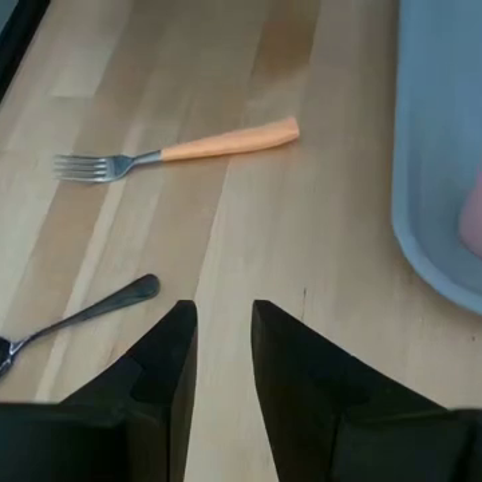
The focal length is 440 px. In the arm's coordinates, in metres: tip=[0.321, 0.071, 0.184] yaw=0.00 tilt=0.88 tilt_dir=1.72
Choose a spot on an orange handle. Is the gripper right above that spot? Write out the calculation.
Orange handle: pixel (273, 134)
Spot straight below the gripper: (256, 423)
Offset right in the picture ≈ 0.033 m
Offset up in the picture ≈ 0.209 m
Picture right, in the arm's axes = (cos(yaw), sin(yaw)) = (cos(0.00), sin(0.00)) = (1.000, 0.000)
Picture up, in the arm's axes = (-sin(yaw), cos(yaw)) = (0.000, 1.000)
Move = offset right * picture right + offset up * picture up = 0.033 * (1.000, 0.000) + 0.209 * (0.000, 1.000) = (0.033, 0.209) m
New position = tip + move = (0.321, 0.071) + (0.033, 0.209) = (0.354, 0.280) m
Length of the move = sqrt(0.033^2 + 0.209^2) = 0.212 m
Lined up (within 0.02 m)? 0.212 >= 0.02, so no
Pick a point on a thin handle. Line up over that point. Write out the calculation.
Thin handle: pixel (142, 289)
Spot straight below the gripper: (256, 423)
Offset right in the picture ≈ -0.075 m
Offset up in the picture ≈ 0.094 m
Picture right, in the arm's axes = (cos(yaw), sin(yaw)) = (cos(0.00), sin(0.00)) = (1.000, 0.000)
Picture up, in the arm's axes = (-sin(yaw), cos(yaw)) = (0.000, 1.000)
Move = offset right * picture right + offset up * picture up = -0.075 * (1.000, 0.000) + 0.094 * (0.000, 1.000) = (-0.075, 0.094) m
New position = tip + move = (0.321, 0.071) + (-0.075, 0.094) = (0.246, 0.165) m
Length of the move = sqrt((-0.075)^2 + 0.094^2) = 0.120 m
Lined up to begin with (within 0.02 m)? 0.120 >= 0.02, so no
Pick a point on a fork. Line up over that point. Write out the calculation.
Fork: pixel (76, 168)
Spot straight below the gripper: (256, 423)
Offset right in the picture ≈ -0.139 m
Offset up in the picture ≈ 0.214 m
Picture right, in the arm's axes = (cos(yaw), sin(yaw)) = (cos(0.00), sin(0.00)) = (1.000, 0.000)
Picture up, in the arm's axes = (-sin(yaw), cos(yaw)) = (0.000, 1.000)
Move = offset right * picture right + offset up * picture up = -0.139 * (1.000, 0.000) + 0.214 * (0.000, 1.000) = (-0.139, 0.214) m
New position = tip + move = (0.321, 0.071) + (-0.139, 0.214) = (0.182, 0.285) m
Length of the move = sqrt((-0.139)^2 + 0.214^2) = 0.255 m
Lined up to begin with (within 0.02 m)? 0.255 >= 0.02, so no
